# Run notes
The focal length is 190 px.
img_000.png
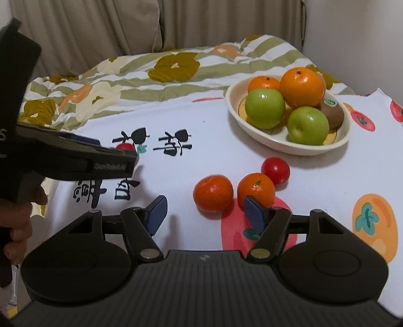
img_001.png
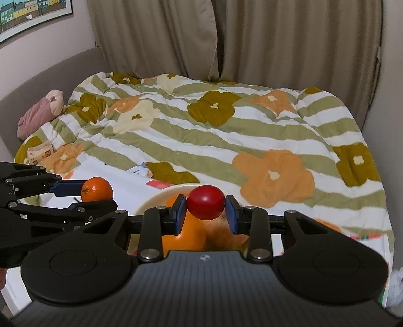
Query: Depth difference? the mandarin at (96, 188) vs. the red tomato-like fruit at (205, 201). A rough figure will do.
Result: The depth gap between the red tomato-like fruit at (205, 201) and the farther mandarin at (96, 188) is 1 inch.
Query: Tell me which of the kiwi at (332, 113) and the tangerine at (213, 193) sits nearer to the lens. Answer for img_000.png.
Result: Of the tangerine at (213, 193) and the kiwi at (332, 113), the one nearer the lens is the tangerine.
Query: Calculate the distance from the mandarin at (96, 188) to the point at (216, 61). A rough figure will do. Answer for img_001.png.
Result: Between the mandarin at (96, 188) and the point at (216, 61), the distance is 41 inches.
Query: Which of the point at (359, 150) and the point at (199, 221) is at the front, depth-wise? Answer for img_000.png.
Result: Of the point at (199, 221) and the point at (359, 150), the one nearer the lens is the point at (199, 221).
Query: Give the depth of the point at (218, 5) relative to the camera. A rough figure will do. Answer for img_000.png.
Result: Seen from the camera, the point at (218, 5) lies at a depth of 38 inches.
